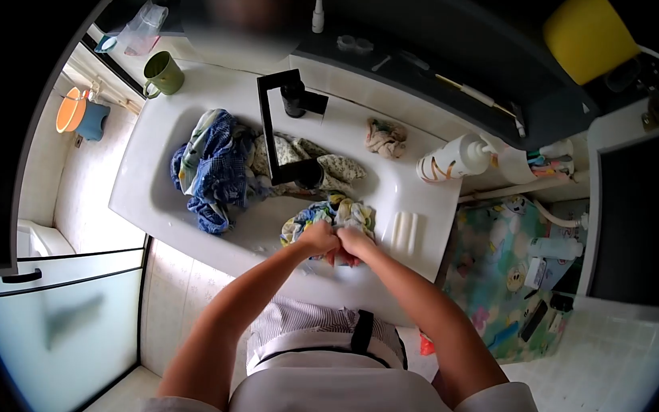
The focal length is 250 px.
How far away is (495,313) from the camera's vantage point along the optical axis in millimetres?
568

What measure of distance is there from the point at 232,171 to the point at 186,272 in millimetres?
1163

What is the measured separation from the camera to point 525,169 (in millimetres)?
405

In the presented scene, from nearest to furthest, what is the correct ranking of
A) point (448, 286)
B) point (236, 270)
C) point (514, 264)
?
point (236, 270) < point (514, 264) < point (448, 286)

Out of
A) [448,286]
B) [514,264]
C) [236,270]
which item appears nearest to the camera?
[236,270]

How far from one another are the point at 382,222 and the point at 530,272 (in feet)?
1.738

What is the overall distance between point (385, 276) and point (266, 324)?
265 mm

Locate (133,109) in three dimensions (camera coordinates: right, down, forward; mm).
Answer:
(-1246, -577, 1089)

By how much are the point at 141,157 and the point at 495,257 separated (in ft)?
3.451

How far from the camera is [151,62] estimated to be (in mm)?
432

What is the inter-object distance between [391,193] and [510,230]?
417 millimetres

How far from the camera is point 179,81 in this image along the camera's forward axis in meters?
0.506

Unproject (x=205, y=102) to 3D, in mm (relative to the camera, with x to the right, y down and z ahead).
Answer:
(-318, -256, 526)

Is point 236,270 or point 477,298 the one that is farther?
point 477,298

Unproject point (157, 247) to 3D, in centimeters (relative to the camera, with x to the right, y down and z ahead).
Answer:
(-112.3, 29.2, 130.9)

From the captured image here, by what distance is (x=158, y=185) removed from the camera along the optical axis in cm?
51.3

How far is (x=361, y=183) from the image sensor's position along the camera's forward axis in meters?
0.622

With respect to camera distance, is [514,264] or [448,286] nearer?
[514,264]

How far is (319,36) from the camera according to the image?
284 mm

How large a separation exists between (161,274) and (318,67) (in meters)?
1.560

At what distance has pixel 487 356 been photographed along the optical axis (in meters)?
0.233

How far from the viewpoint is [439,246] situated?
53.5cm
